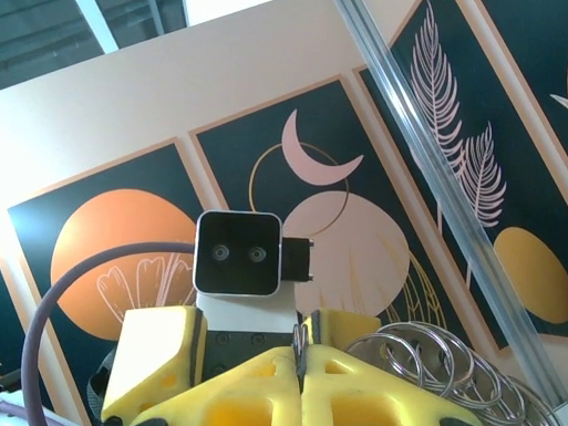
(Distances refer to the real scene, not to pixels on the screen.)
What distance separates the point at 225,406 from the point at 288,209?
29.41 inches

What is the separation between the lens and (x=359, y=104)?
86.7 cm

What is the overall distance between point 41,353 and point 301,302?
44.3 cm

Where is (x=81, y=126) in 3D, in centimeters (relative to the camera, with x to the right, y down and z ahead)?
(-36.5, -15.6, 79.2)

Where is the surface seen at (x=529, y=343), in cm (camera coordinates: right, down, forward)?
(45.6, 24.3, 79.7)

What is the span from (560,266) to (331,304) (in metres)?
0.377

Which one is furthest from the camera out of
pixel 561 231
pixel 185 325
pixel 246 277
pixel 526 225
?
pixel 526 225

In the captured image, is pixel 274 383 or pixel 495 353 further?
pixel 495 353

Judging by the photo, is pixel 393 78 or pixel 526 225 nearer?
pixel 526 225

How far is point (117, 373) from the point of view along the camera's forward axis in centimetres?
12.7

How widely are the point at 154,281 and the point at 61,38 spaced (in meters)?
2.533

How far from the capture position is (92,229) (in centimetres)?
76.6

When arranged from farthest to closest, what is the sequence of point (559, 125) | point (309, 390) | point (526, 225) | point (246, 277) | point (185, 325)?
1. point (526, 225)
2. point (559, 125)
3. point (246, 277)
4. point (185, 325)
5. point (309, 390)

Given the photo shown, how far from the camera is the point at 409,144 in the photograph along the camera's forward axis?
0.862 m

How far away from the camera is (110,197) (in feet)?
2.555

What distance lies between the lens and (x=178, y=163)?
2.638ft

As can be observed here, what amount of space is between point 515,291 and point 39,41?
9.600 feet

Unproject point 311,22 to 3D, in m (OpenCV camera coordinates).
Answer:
(0.056, -0.387, 0.882)

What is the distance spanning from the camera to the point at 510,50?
1.927 feet

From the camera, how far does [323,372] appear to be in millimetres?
79

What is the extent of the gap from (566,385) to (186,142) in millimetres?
819

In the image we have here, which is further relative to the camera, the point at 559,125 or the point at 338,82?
the point at 338,82

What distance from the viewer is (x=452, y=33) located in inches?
26.69
